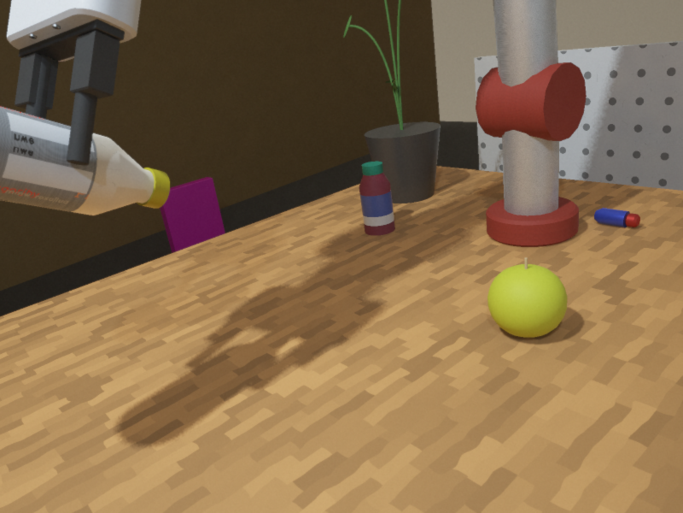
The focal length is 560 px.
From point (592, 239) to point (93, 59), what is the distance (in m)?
0.595

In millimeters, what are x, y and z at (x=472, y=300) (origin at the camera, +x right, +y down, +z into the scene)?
(140, 47, 595)

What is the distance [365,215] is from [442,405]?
419 mm

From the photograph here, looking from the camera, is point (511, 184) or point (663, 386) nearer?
point (663, 386)

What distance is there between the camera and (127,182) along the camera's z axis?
1.306 feet

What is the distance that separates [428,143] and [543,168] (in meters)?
0.255

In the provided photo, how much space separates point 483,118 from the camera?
0.699m

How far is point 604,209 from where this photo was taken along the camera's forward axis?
732 millimetres

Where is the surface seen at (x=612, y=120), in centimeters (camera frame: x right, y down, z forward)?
(53.4, -26.8, 109.7)

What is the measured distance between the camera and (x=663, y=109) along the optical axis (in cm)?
102.1

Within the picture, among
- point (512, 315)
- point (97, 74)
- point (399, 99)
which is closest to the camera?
point (97, 74)

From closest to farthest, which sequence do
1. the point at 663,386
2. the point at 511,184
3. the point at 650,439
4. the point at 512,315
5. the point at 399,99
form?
the point at 650,439 → the point at 663,386 → the point at 512,315 → the point at 511,184 → the point at 399,99

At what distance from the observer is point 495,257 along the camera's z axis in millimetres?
689

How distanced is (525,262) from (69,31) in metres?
0.397

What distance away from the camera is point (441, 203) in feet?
3.008

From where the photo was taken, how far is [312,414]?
0.454 meters

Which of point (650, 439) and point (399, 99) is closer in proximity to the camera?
point (650, 439)

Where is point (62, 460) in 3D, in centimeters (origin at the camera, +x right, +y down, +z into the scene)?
(-22.2, 16.2, 44.3)

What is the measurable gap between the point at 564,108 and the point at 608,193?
0.844 ft

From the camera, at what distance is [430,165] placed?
92.8 centimetres

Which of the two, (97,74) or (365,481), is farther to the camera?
(365,481)

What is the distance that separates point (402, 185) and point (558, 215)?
0.973 ft

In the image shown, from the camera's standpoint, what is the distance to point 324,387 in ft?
1.592
